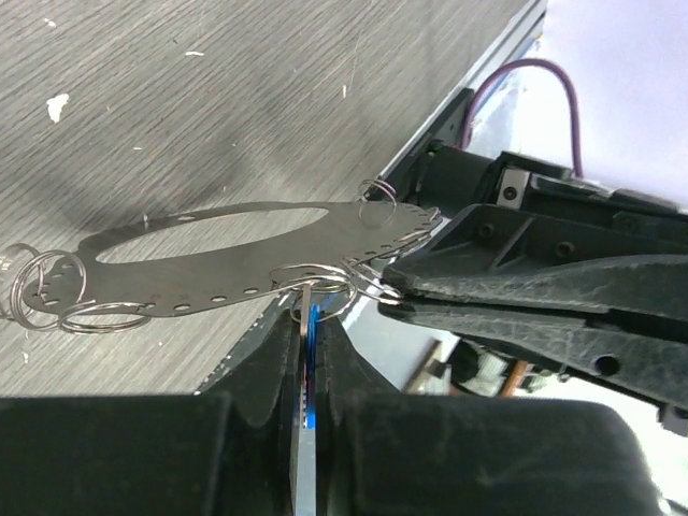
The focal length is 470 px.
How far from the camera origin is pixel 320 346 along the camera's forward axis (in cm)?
10.6

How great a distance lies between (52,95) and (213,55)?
2.98 inches

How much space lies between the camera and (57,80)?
156mm

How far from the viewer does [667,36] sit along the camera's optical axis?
0.532m

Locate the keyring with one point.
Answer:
(178, 282)

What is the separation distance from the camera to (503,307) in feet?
0.507

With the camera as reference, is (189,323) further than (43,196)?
Yes

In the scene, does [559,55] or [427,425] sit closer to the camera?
[427,425]

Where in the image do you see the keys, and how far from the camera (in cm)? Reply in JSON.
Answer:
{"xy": [313, 355], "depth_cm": 10.2}

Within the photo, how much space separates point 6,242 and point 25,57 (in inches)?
2.59

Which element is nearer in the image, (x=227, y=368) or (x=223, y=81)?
(x=223, y=81)

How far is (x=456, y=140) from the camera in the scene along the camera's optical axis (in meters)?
0.483

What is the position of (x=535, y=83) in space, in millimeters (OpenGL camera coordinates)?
(261, 238, -652)

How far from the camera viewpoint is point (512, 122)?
0.637 meters

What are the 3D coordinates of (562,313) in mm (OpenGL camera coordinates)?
(73, -19, -160)

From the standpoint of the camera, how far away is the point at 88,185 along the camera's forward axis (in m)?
0.180

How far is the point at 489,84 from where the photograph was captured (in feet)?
1.585

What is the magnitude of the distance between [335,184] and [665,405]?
0.233m

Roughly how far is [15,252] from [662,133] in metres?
0.702
